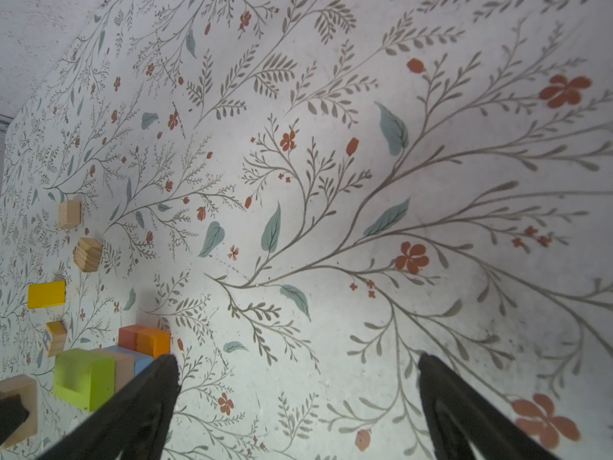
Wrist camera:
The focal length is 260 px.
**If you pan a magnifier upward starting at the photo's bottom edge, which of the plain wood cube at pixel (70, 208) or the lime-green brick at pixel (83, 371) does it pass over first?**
The lime-green brick

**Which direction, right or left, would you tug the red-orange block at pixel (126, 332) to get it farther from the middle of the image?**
Left

